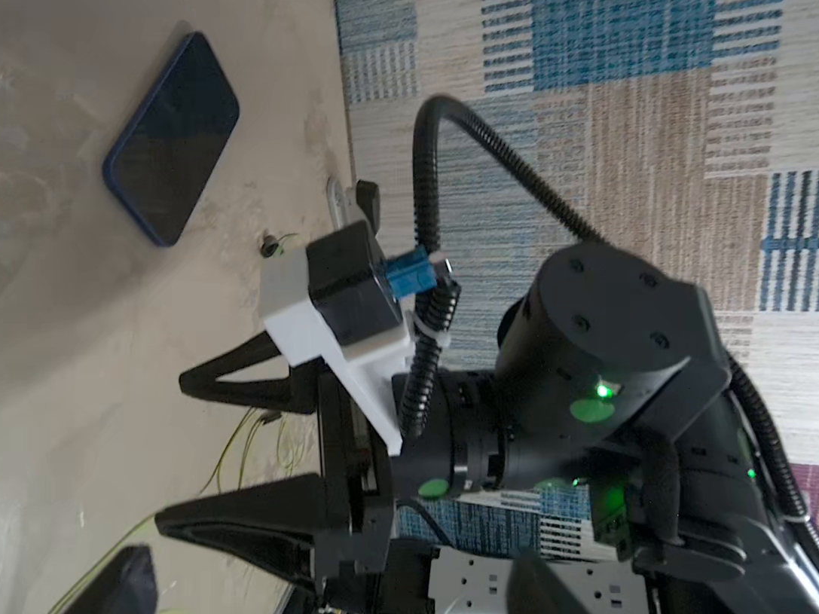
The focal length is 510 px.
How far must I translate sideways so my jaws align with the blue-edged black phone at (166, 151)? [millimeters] Left: 114mm.
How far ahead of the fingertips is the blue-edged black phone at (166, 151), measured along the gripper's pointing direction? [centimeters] 27cm.
